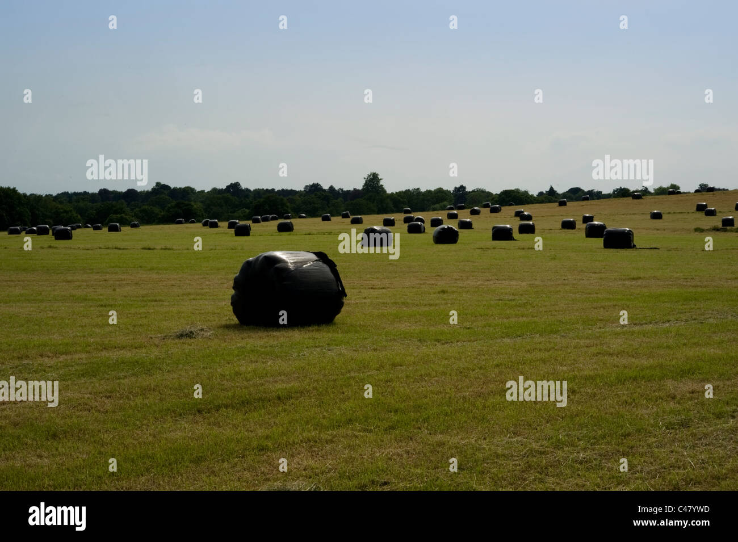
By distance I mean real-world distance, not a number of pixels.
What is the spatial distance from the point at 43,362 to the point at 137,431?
14.8 ft

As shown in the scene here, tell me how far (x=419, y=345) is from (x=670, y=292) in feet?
32.1

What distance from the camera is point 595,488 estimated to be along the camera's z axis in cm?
693

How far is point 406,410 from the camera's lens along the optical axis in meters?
9.31

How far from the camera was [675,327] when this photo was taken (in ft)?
48.2

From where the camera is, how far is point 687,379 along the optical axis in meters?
10.5

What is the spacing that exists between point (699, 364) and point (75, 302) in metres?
15.9

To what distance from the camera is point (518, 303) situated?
61.7 ft

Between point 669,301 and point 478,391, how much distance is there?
10.3m

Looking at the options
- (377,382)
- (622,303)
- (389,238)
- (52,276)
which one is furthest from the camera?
(389,238)

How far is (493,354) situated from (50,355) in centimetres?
755

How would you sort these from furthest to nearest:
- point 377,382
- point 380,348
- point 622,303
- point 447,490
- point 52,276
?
point 52,276
point 622,303
point 380,348
point 377,382
point 447,490

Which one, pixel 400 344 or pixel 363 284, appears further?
pixel 363 284

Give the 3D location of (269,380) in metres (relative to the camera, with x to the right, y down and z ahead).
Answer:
(-1.42, 1.58, 10.77)

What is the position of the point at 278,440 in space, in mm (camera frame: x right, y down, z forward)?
(-998, 1864, 8258)

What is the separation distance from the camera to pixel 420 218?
67.9 meters

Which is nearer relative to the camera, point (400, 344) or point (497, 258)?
point (400, 344)

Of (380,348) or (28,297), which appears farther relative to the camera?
(28,297)

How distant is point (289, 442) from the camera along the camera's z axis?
8195 millimetres

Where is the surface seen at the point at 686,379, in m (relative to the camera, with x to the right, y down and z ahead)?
(4.45, 1.53, 10.50)

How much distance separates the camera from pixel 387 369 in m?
11.4

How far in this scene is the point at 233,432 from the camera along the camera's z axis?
8.52 meters

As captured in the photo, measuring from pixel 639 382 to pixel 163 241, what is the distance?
48.6m
